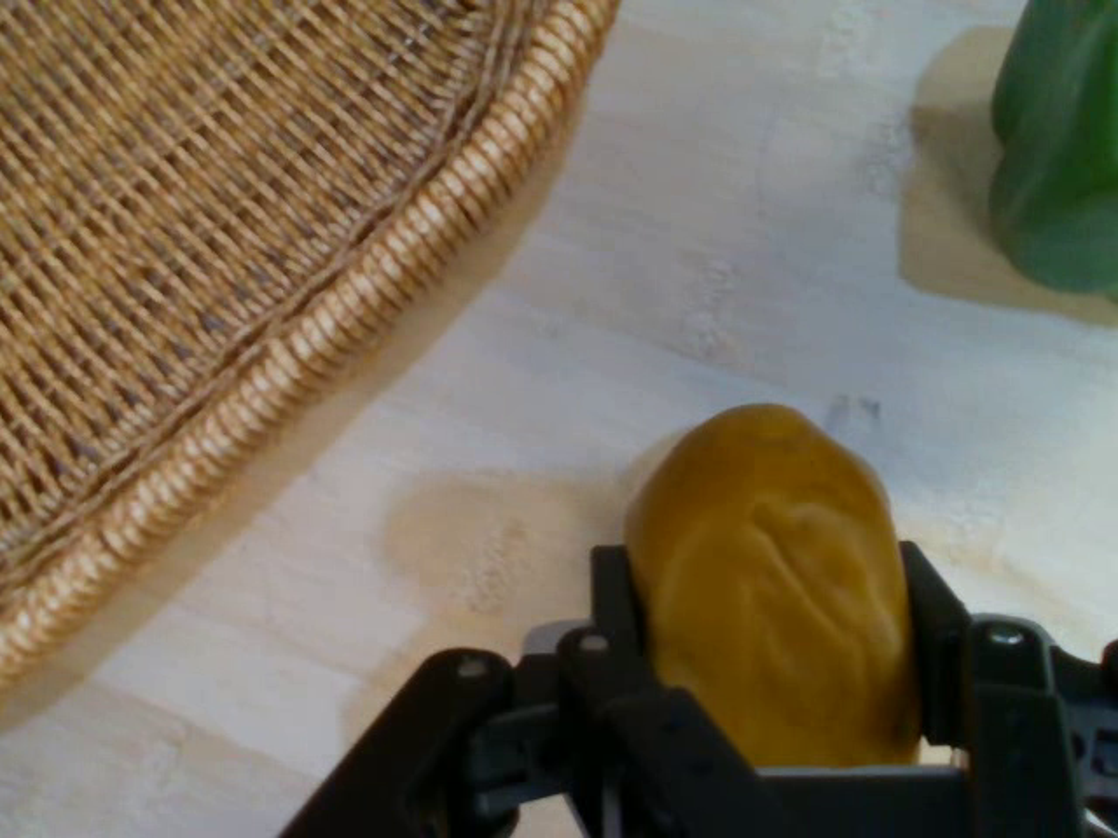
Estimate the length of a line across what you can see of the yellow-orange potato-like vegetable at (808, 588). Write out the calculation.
Physical span ≈ 3.9 cm
Edges: (646, 619), (903, 570)
Apparent span = √((903 - 646)² + (619 - 570)²) = 262 px
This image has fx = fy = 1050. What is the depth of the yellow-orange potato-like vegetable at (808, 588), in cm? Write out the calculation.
Distance = focal length × physical span / apparent span = 1050 × 3.9 / 262 = 15.6 cm
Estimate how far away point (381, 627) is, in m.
0.256
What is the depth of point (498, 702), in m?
0.131
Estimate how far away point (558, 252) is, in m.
0.265
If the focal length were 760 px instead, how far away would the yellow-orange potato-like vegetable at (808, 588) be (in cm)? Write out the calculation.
Distance = focal length × physical span / apparent span = 760 × 3.9 / 262 = 11.3 cm
